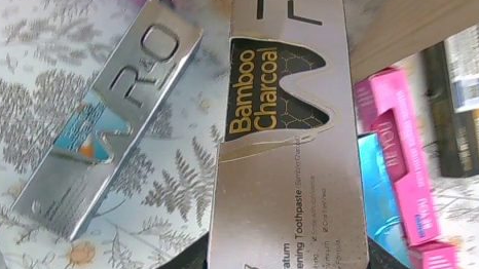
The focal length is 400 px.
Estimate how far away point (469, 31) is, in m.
0.36
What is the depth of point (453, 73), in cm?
36.4
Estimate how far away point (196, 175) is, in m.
0.35
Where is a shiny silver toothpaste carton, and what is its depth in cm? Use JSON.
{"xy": [62, 195], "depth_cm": 28.8}
